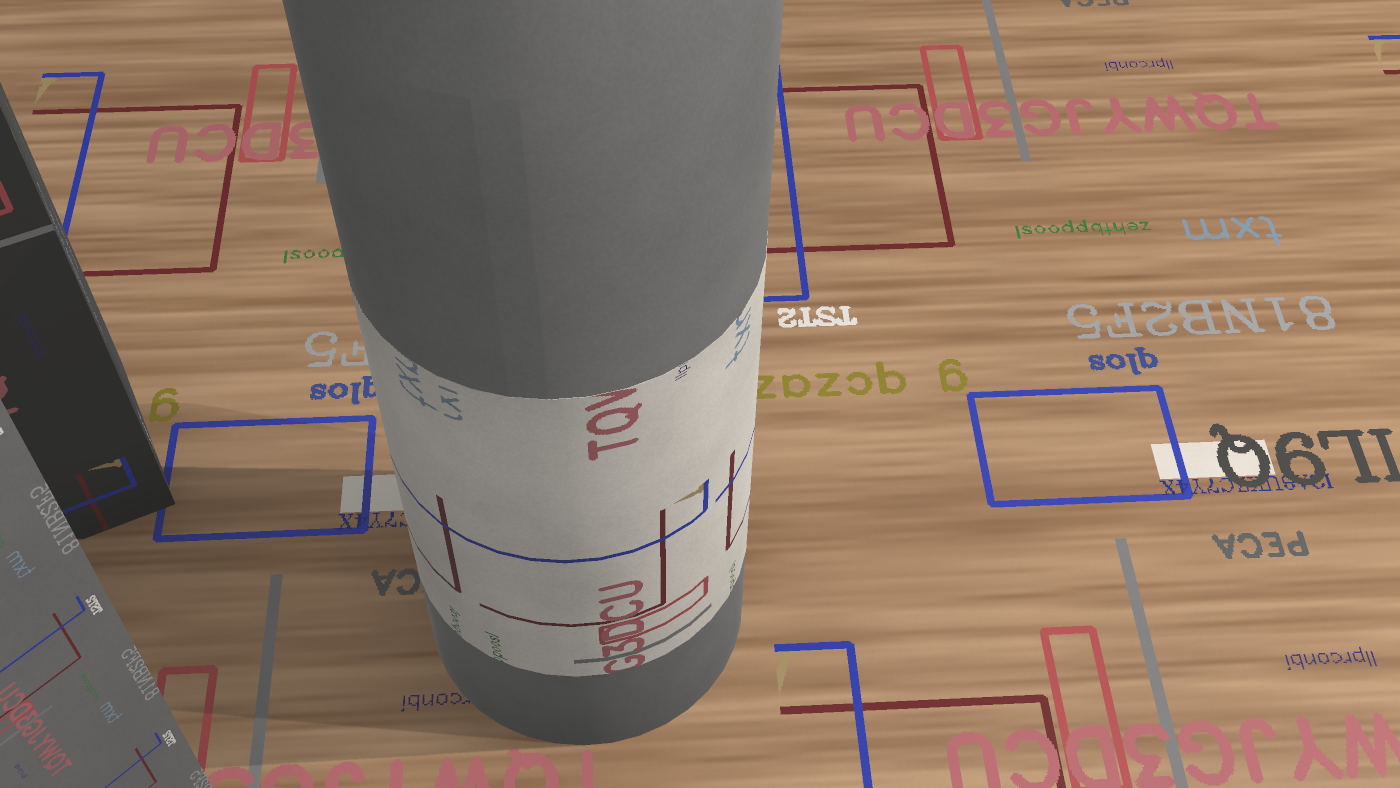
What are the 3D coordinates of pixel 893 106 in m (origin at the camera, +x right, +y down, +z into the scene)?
(0.070, -0.104, 0.591)

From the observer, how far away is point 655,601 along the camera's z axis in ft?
1.27

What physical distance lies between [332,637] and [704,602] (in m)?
0.12

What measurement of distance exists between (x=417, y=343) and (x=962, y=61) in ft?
1.14

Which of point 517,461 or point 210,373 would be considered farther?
point 210,373

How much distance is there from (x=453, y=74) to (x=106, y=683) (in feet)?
0.47

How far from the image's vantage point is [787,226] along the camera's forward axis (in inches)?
21.84

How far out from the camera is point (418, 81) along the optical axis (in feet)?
0.84

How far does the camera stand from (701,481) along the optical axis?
36.1cm

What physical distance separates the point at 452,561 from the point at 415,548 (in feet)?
0.09

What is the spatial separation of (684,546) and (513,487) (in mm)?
52

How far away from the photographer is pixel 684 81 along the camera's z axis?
26.3cm

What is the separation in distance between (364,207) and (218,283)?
0.865 feet

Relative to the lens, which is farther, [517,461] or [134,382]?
[134,382]

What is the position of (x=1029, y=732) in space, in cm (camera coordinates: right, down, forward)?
(8.9, 9.2, 44.4)

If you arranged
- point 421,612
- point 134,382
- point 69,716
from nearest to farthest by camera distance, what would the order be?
point 69,716
point 421,612
point 134,382

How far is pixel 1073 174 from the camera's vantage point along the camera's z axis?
57.2 centimetres

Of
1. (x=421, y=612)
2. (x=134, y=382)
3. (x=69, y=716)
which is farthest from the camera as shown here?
(x=134, y=382)

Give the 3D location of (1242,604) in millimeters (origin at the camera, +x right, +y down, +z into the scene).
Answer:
(155, 60, 469)

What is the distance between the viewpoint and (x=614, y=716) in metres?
0.43

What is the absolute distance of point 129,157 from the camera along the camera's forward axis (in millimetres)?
570

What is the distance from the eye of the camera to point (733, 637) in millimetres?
451
